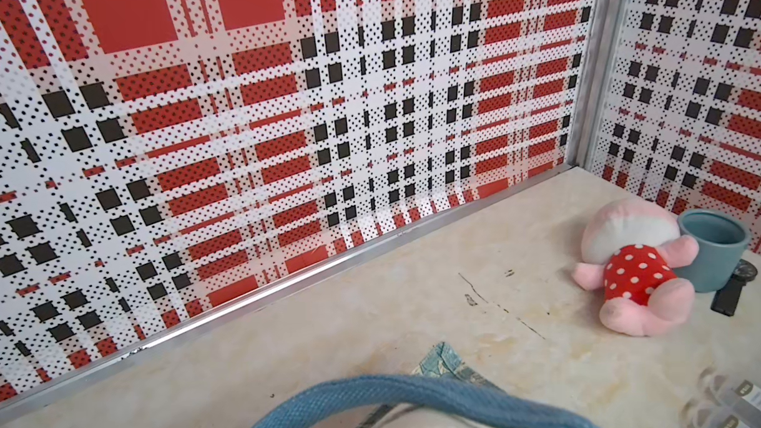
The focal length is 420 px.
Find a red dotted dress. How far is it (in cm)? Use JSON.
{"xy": [637, 272], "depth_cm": 48.2}
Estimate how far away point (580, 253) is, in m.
0.577
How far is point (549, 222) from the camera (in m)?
0.680
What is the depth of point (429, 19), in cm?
55.9
